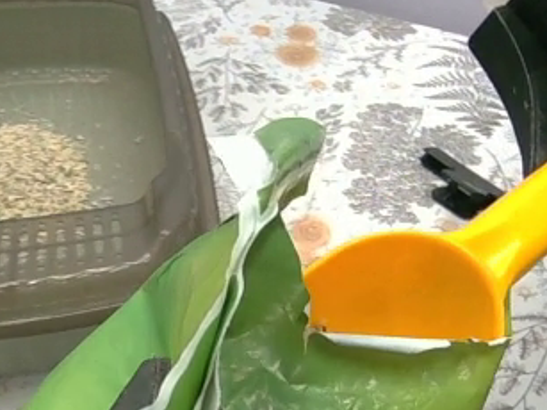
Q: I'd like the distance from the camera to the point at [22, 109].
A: About 22.7 inches from the camera.
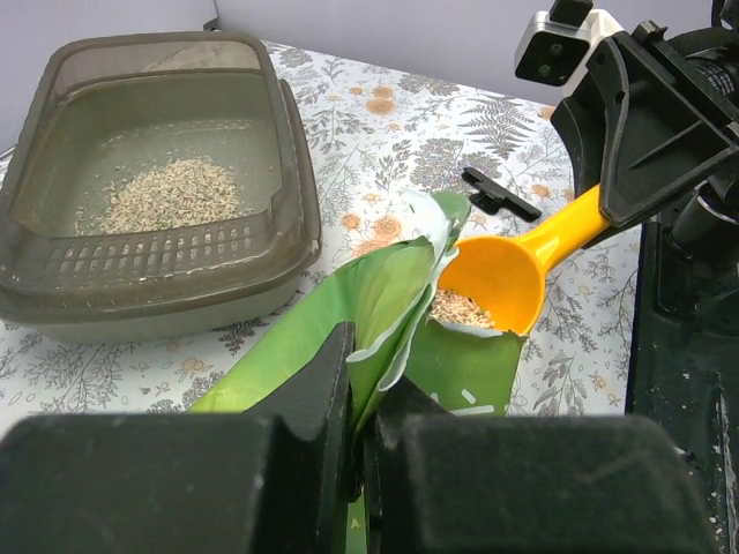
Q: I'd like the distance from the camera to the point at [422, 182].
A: About 20.3 inches from the camera.
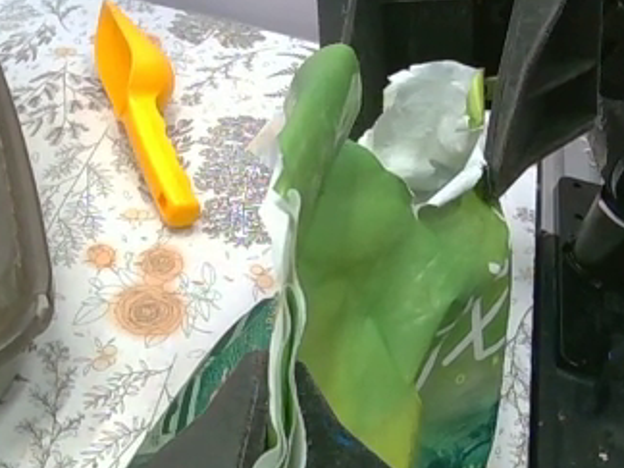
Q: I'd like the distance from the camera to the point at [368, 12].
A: About 11.5 inches from the camera.
